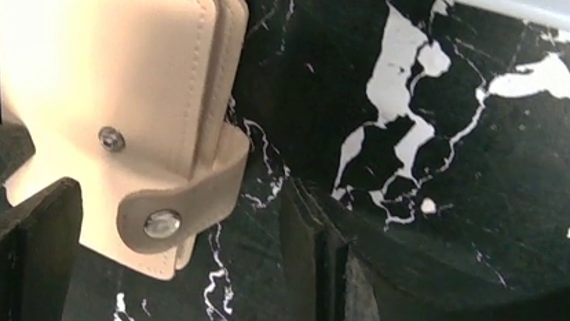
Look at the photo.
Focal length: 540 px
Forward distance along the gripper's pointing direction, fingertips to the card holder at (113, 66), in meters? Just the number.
0.028

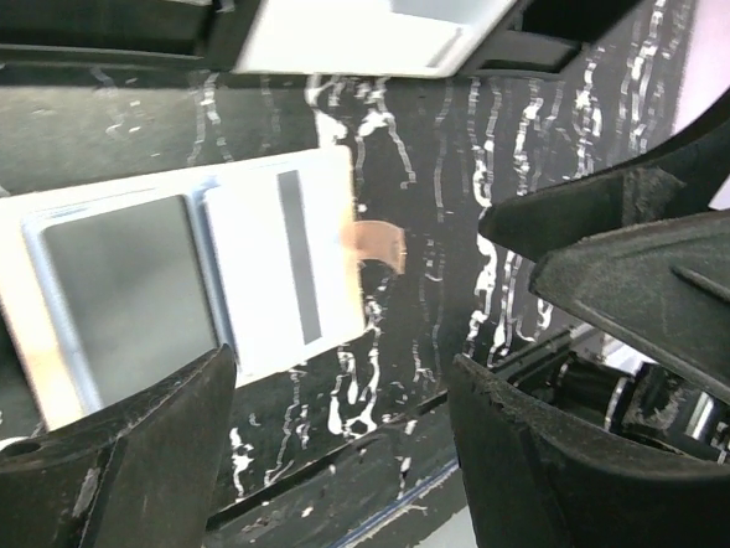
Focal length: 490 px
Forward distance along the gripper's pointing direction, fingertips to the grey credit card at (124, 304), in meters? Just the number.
0.033

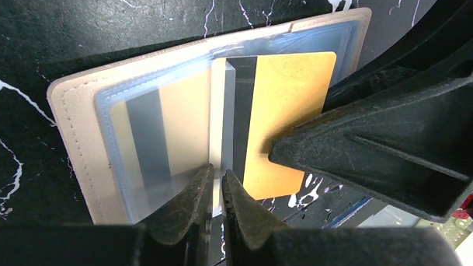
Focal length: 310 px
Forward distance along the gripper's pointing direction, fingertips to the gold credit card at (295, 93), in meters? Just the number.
0.018

